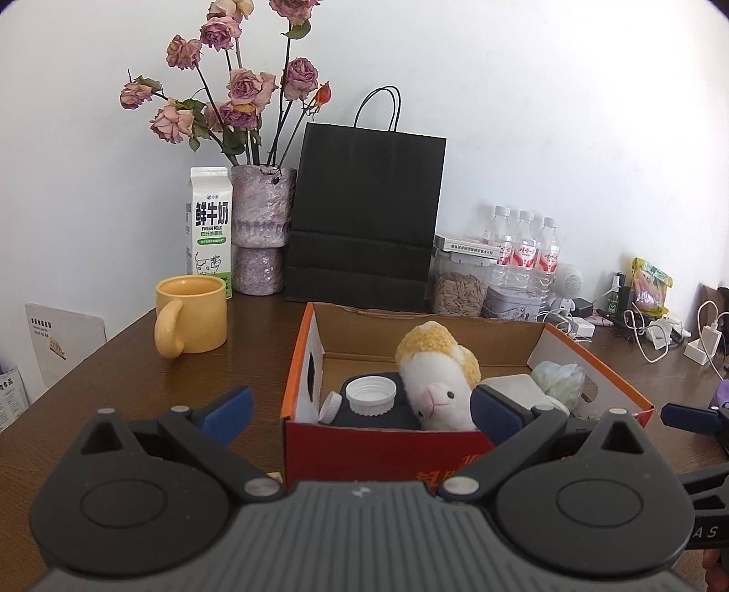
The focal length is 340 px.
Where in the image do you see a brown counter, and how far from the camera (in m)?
(137, 364), 0.335 m

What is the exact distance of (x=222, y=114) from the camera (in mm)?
442

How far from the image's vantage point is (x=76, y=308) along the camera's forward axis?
0.731m

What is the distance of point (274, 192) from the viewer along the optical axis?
1.840ft

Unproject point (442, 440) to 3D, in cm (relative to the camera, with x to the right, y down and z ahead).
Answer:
(5.0, 8.5, 19.7)

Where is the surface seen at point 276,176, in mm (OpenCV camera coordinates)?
(-149, -221, 549)

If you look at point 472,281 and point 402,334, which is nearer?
point 402,334

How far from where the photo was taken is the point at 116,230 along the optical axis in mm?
673

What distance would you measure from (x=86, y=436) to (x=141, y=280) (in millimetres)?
809

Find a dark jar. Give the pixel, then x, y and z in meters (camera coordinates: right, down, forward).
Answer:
(264, 205), at (-0.171, -0.172, 0.560)

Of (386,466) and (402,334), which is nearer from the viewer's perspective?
(386,466)

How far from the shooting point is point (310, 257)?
60.2 cm

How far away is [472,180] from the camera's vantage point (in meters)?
0.666

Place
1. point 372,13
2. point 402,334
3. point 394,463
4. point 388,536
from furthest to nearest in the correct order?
point 372,13
point 402,334
point 394,463
point 388,536

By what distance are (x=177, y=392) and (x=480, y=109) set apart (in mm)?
746

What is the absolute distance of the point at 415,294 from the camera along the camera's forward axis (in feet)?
2.025

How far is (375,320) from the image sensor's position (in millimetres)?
412

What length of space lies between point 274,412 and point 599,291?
853mm

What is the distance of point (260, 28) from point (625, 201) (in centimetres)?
99.0
